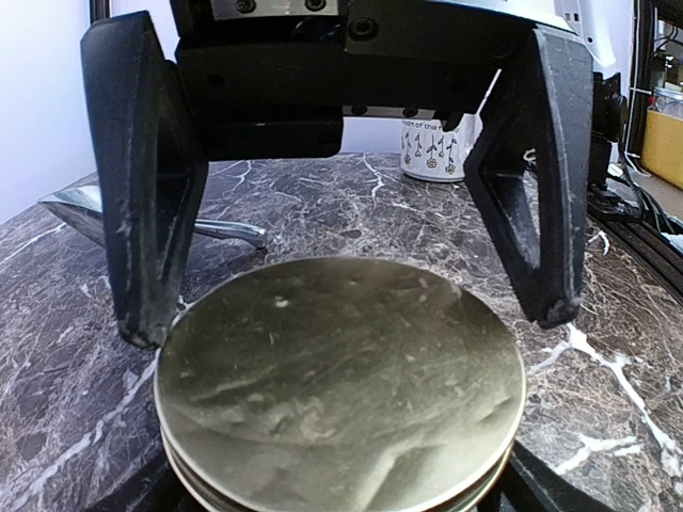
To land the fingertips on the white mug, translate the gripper 0.105 m right, 0.037 m up and 0.329 m forward.
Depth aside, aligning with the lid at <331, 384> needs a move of 0.003 m left and 0.037 m up.
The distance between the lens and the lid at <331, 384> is 0.068 m.
